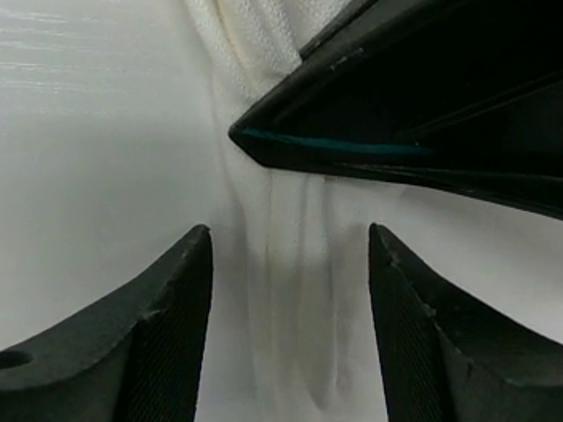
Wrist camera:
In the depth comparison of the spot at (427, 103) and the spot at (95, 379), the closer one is the spot at (95, 379).
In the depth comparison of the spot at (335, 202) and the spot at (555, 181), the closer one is the spot at (555, 181).
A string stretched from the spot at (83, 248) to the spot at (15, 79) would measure 4.0 centimetres.
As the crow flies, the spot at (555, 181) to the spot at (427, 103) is 3.1 centimetres.
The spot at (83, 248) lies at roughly 14.2 centimetres from the camera.
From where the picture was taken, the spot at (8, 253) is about 13.6 centimetres away.
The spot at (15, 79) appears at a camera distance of 12.5 centimetres.
